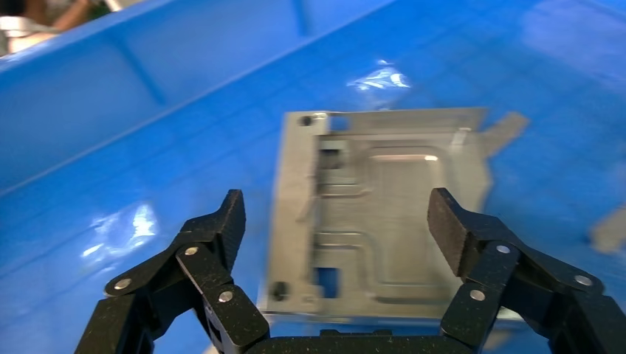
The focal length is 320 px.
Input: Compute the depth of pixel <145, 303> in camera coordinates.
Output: 95 mm.
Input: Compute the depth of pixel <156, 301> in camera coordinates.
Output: 99 mm.
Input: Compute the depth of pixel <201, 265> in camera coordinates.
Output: 101 mm.
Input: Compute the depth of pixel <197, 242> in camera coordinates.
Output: 114 mm.
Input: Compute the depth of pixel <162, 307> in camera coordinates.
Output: 101 mm.
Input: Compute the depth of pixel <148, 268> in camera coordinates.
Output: 103 mm.
